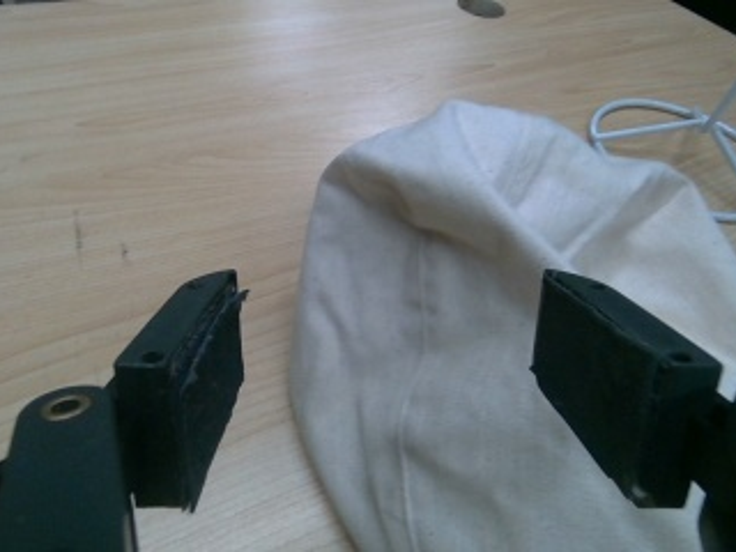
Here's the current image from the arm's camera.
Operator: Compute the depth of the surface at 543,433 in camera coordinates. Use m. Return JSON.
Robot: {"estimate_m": 0.139}
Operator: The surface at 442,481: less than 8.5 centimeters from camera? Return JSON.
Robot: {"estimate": false}
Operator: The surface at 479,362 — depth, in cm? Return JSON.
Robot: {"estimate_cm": 16.3}
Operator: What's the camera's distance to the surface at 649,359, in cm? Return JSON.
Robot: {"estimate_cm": 7.2}
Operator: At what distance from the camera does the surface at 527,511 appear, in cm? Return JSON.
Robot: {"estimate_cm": 13.8}
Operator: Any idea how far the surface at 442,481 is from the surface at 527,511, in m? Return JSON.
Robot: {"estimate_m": 0.026}
